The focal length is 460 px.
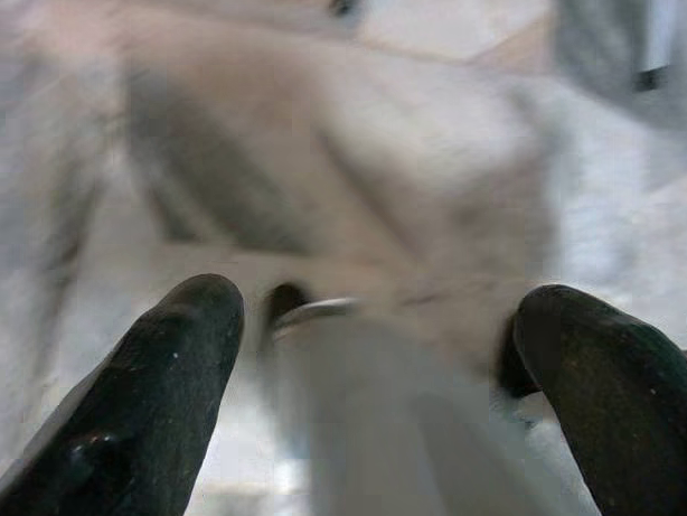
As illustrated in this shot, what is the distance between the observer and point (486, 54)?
66.3cm

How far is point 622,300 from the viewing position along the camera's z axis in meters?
0.691

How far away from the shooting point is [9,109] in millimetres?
579

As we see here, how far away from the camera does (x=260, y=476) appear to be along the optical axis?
599mm

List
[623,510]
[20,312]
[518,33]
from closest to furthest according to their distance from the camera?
[623,510] < [20,312] < [518,33]

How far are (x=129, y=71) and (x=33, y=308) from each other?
12.87 inches

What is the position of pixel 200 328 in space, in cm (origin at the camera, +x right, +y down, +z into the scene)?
(-2.4, 1.2, 7.6)

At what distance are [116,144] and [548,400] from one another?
0.629m

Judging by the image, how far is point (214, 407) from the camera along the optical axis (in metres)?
0.084

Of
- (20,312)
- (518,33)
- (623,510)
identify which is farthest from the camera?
(518,33)

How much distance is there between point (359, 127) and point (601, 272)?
431mm

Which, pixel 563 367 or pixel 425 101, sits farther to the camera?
pixel 425 101

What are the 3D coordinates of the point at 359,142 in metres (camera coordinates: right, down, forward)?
(0.023, -0.165, 0.653)

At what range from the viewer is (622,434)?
0.068 metres

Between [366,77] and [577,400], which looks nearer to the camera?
[577,400]

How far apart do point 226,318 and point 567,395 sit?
2.59 inches

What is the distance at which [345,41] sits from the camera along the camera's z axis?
64.1cm

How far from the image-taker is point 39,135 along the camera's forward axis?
581 millimetres

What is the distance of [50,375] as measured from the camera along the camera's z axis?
0.577 metres

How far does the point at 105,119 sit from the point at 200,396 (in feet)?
2.044

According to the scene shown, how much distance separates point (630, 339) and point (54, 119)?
0.686 m

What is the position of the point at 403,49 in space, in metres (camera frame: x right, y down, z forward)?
(0.085, -0.296, 0.649)

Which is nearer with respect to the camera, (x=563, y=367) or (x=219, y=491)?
(x=563, y=367)
